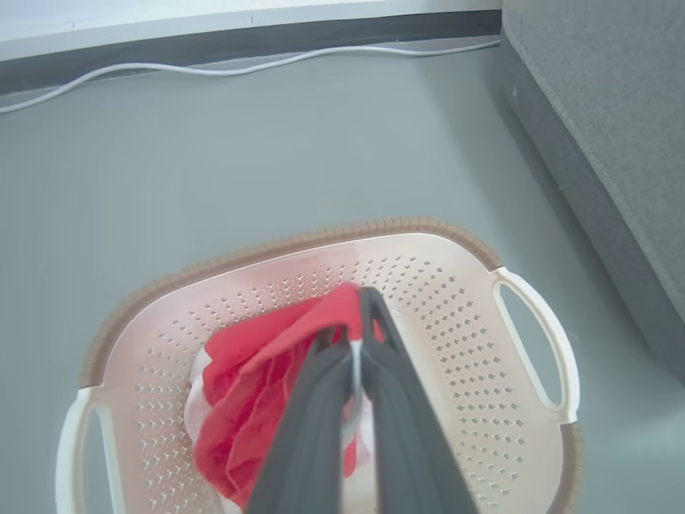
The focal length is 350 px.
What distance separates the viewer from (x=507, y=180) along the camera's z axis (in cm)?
49.0

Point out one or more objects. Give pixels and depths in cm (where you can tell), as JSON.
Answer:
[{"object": "red garment", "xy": [241, 406], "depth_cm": 28.5}, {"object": "white cable", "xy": [191, 71]}, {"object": "basket", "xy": [278, 250], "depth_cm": 25.2}]

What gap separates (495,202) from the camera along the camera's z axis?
1.553 feet

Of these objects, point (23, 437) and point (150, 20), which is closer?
point (23, 437)

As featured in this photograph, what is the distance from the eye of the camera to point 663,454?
36.4cm

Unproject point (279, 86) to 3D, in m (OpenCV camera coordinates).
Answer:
(-0.089, -0.246, 0.513)

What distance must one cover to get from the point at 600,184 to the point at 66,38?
2.131 feet

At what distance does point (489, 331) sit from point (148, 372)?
265mm

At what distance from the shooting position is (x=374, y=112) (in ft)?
1.69

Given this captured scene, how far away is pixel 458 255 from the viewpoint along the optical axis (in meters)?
0.28

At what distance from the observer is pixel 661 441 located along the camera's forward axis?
14.57 inches

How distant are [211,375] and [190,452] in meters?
0.07

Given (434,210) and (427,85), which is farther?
(427,85)

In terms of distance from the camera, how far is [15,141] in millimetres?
441

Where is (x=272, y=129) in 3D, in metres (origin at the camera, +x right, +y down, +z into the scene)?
(-0.092, -0.172, 0.483)

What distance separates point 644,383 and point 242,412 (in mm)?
476

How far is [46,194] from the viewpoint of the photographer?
1.377 ft

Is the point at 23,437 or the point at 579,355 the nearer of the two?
the point at 23,437
